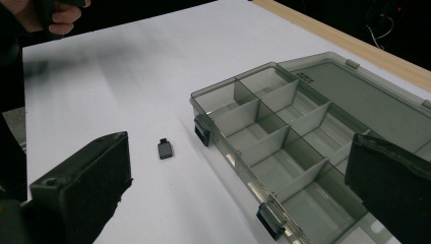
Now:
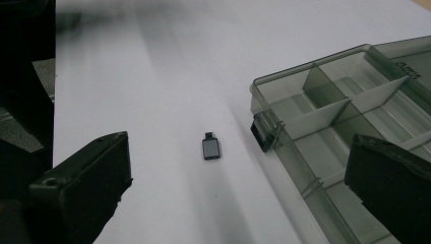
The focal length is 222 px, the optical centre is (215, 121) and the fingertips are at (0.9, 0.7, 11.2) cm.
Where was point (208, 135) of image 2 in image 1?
[162, 141]
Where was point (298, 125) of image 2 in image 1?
[228, 121]
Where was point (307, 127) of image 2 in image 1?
[237, 123]
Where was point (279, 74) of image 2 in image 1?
[209, 88]
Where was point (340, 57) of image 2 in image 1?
[254, 72]
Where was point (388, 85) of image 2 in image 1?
[287, 87]
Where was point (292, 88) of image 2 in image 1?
[226, 100]
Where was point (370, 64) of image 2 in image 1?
[279, 76]
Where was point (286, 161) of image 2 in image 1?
[222, 149]
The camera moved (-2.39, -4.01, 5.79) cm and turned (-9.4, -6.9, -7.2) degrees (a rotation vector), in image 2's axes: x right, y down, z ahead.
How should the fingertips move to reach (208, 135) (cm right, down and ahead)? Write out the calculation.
In image 1: (162, 141)
Lens distortion: small
Corrected for the turn = (162, 141) rotated by (9.4, 6.9, 7.2) degrees = (190, 99)
Disparity in y = 99 - 135 = -36 px
Pixels from centre = 99 - 121 = -22 px
Depth = (focal length * move down - pixels from centre * move ahead) / disparity = (222 * (-4.01) - (-22) * 5.79) / (-36) = (-890.22 - (-127.38)) / (-36) = -762.84 / (-36) = 21.2 cm
Right of the camera = (x - centre x) * depth / focal length = (208 - 215) * 21.2 / 222 = -0.7 cm
Down from the camera = (y - centre y) * depth / focal length = (135 - 121) * 21.2 / 222 = 1.3 cm
From the fingertips = (right, down, depth) - fingertips = (-0.7, 1.3, 21.2) - (0.9, 0.7, 11.2) = (-1.6, 0.6, 10.0) cm
Would closing now pinch that exact spot? no
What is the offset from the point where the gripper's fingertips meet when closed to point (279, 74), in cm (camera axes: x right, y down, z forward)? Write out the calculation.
In image 1: (209, 88)
Lens distortion: small
Corrected for the turn = (209, 88) rotated by (9.4, 6.9, 7.2) degrees = (243, 50)
Disparity in x = 243 - 279 = -36 px
Pixels from centre = 243 - 215 = 28 px
Depth = (focal length * move right - pixels from centre * move ahead) / disparity = (222 * (-2.39) - 28 * 5.79) / (-36) = (-530.58 - 162.12) / (-36) = -692.7 / (-36) = 19.2 cm
Right of the camera = (x - centre x) * depth / focal length = (279 - 215) * 19.2 / 222 = 5.5 cm
Down from the camera = (y - centre y) * depth / focal length = (74 - 121) * 19.2 / 222 = -4.1 cm
From the fingertips = (right, down, depth) - fingertips = (5.5, -4.1, 19.2) - (0.9, 0.7, 11.2) = (4.6, -4.8, 8.0) cm
Would closing now pinch that exact spot? no
